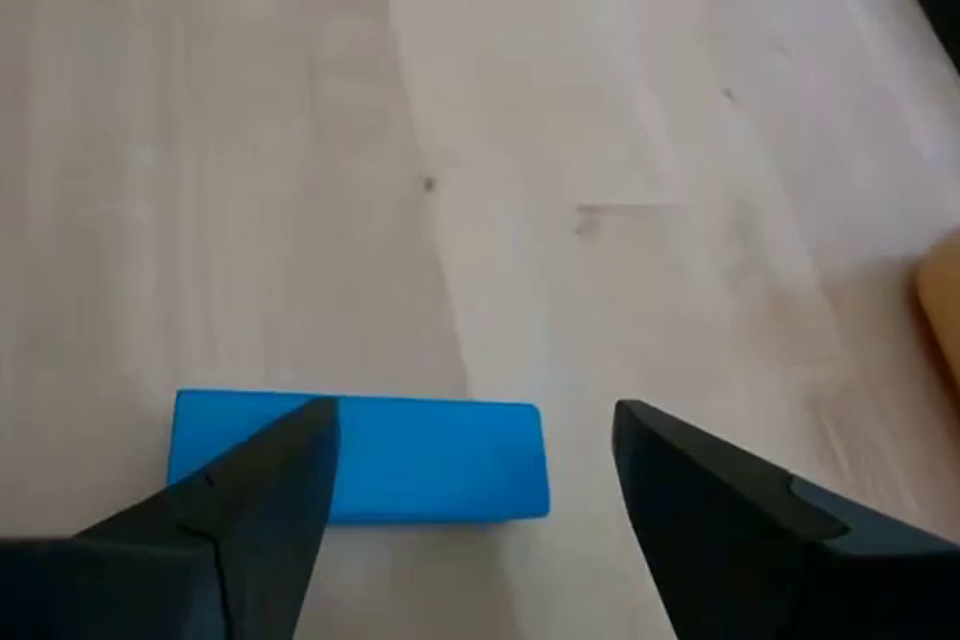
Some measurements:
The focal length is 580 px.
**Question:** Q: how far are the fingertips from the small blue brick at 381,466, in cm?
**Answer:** approx 2.0 cm

